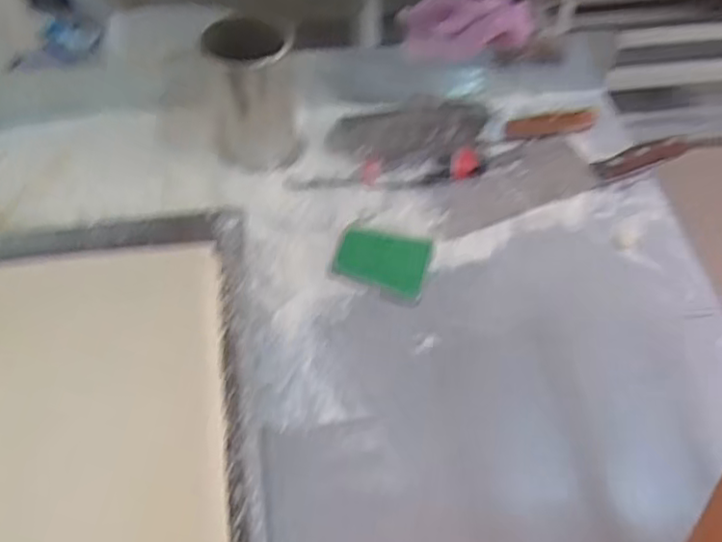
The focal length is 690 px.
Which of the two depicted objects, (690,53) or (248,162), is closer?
(248,162)

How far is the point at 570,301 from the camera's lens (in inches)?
27.47

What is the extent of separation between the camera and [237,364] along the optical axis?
611 millimetres

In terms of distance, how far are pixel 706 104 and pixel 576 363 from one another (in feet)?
6.477

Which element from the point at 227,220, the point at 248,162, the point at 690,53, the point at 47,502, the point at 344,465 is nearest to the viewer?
the point at 47,502

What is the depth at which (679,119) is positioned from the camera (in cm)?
227.5

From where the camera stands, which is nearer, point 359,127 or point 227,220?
point 227,220

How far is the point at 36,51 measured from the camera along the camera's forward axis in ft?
3.669

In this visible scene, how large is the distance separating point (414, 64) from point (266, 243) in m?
0.310

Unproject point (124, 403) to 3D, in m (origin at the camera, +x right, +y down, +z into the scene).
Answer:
(-0.189, 0.106, 0.563)

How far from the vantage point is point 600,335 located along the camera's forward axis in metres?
0.676

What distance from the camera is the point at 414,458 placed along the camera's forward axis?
23.41 inches

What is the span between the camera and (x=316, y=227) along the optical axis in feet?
2.500

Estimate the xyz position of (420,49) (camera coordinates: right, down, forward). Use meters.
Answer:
(0.072, -0.267, 0.829)

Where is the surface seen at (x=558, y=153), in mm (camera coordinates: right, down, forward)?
(240, -142, 830)

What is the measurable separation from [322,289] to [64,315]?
236 millimetres

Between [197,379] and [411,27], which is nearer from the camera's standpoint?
[197,379]

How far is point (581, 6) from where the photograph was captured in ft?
7.075

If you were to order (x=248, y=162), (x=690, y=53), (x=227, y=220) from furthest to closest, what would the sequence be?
(x=690, y=53) > (x=248, y=162) > (x=227, y=220)

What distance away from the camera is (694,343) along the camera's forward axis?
0.667m

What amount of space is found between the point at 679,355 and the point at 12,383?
593 millimetres

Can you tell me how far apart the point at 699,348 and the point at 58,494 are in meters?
0.581

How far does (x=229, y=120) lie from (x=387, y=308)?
0.264 m
